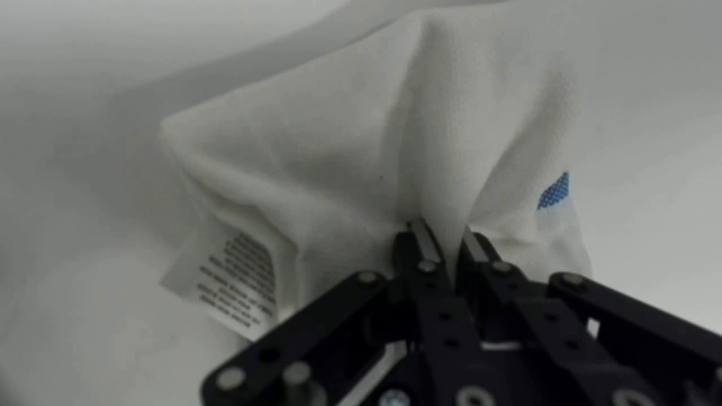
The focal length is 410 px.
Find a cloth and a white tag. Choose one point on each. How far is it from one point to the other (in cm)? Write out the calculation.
Cloth: pixel (422, 126), depth ≈ 15.2 cm
White tag: pixel (219, 275), depth ≈ 16.2 cm
Offset across the image ≈ 9.6 cm
Depth offset = 16.2 - 15.2 = 1.0 cm
Distance = sqrt(offset across the image^2 + depth offset^2) = sqrt(9.6^2 + 1.0^2) = 9.7 cm
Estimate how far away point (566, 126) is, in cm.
15.8
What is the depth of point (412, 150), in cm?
15.5
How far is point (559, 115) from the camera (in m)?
0.157
